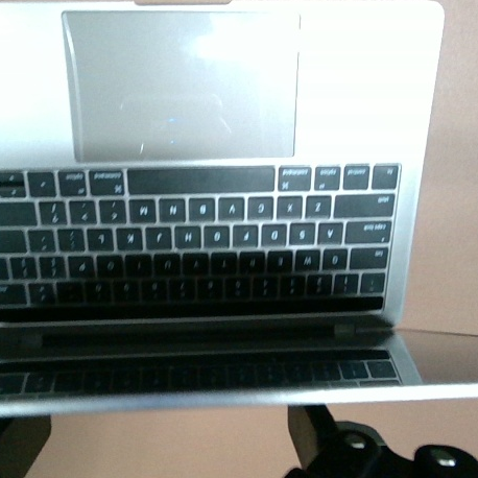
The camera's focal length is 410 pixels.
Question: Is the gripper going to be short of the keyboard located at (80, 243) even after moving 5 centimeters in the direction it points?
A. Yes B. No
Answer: A.

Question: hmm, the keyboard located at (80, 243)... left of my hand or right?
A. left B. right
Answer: A.

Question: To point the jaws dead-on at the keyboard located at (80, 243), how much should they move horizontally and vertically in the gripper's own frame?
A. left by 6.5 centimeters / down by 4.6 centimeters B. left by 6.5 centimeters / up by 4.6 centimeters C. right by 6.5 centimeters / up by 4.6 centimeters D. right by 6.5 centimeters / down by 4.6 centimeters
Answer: B.

